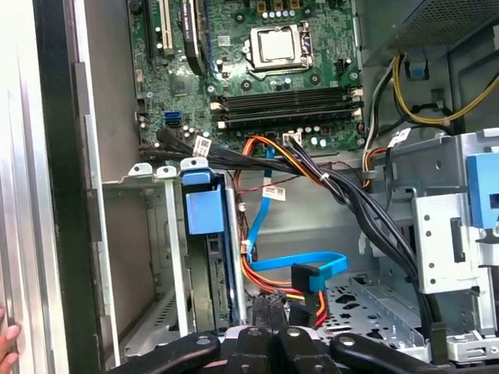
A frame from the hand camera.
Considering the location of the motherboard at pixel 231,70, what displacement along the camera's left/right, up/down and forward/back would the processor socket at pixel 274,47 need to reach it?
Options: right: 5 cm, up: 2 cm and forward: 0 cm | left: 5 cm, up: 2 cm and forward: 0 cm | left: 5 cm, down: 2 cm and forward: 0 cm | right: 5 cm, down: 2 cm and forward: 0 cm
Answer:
left: 5 cm, down: 2 cm and forward: 0 cm
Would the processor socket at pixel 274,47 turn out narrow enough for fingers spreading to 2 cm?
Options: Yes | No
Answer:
No
